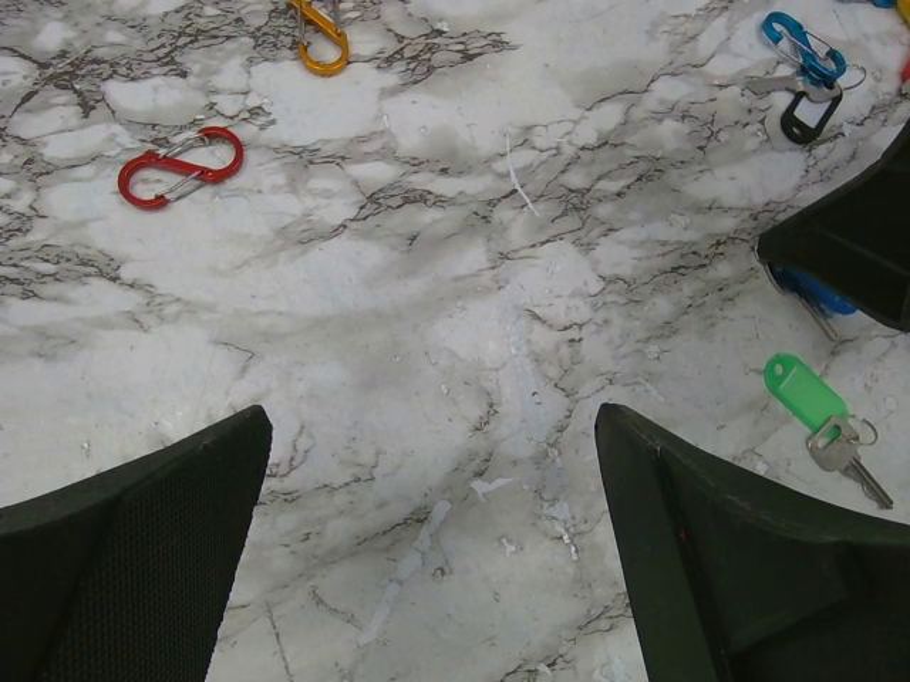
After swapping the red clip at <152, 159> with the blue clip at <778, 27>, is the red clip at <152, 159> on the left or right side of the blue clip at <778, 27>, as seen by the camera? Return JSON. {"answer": "right"}
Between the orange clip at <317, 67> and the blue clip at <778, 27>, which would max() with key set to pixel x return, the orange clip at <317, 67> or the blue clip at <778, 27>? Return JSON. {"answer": "the blue clip"}
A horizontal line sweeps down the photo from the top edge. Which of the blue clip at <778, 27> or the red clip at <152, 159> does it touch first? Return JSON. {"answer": "the blue clip"}
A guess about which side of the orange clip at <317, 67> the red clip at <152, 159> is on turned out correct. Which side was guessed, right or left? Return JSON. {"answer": "left"}
